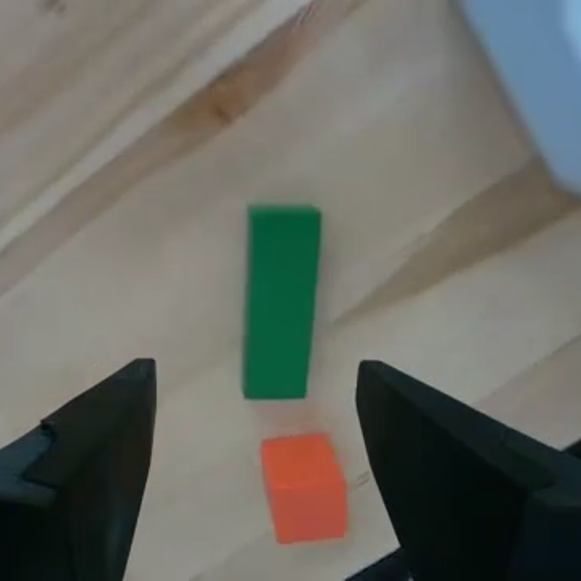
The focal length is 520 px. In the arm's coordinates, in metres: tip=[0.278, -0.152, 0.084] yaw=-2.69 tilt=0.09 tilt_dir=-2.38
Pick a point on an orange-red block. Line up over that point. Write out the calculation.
Orange-red block: at (304, 483)
Where the gripper would land: (224, 265)
Offset right in the picture ≈ 0.029 m
Offset up in the picture ≈ -0.083 m
Picture right, in the arm's axes = (cos(yaw), sin(yaw)) = (cos(-2.69), sin(-2.69)) = (-0.900, -0.436)
Picture up, in the arm's axes = (-sin(yaw), cos(yaw)) = (0.436, -0.900)
Move = offset right * picture right + offset up * picture up = 0.029 * (-0.900, -0.436) + (-0.083) * (0.436, -0.900) = (-0.062, 0.062) m
New position = tip + move = (0.278, -0.152) + (-0.062, 0.062) = (0.216, -0.090) m
Distance to move = sqrt((-0.062)^2 + 0.062^2) = 0.088 m
Lined up to begin with (within 0.02 m)? 0.088 >= 0.02, so no
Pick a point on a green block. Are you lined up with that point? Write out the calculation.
Green block: at (281, 302)
Where the gripper would land: (224, 265)
Offset right in the picture ≈ 0.020 m
Offset up in the picture ≈ -0.013 m
Picture right, in the arm's axes = (cos(yaw), sin(yaw)) = (cos(-2.69), sin(-2.69)) = (-0.900, -0.436)
Picture up, in the arm's axes = (-sin(yaw), cos(yaw)) = (0.436, -0.900)
Move = offset right * picture right + offset up * picture up = 0.020 * (-0.900, -0.436) + (-0.013) * (0.436, -0.900) = (-0.024, 0.003) m
New position = tip + move = (0.278, -0.152) + (-0.024, 0.003) = (0.254, -0.149) m
Distance to move = sqrt((-0.024)^2 + 0.003^2) = 0.024 m
Lined up (within 0.02 m)? 0.024 >= 0.02, so no
